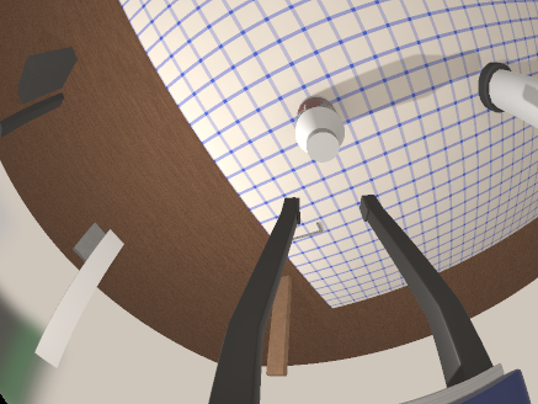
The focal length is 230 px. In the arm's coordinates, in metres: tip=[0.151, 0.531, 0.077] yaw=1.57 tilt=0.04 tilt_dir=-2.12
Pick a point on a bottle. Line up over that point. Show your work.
Bottle: pixel (319, 121)
Spot straight below the gripper: (323, 160)
Offset right in the image ≈ -0.003 m
Offset up in the image ≈ 0.031 m
Image right, in the arm's axes = (cos(yaw), sin(yaw)) = (cos(1.57), sin(1.57)) = (0.001, 1.000)
Image up, in the arm's axes = (-sin(yaw), cos(yaw)) = (-1.000, 0.001)
Move = offset right · image right + offset up · image up = -0.003 · (0.001, 1.000) + 0.031 · (-1.000, 0.001) = (-0.031, -0.003) m
New position = tip + move = (0.151, 0.531) + (-0.031, -0.003) = (0.120, 0.528) m
Distance to move = √((-0.031)² + (-0.003)²) = 0.031 m
Lined up to begin with (within 0.02 m)? 0.031 ≥ 0.02, so no
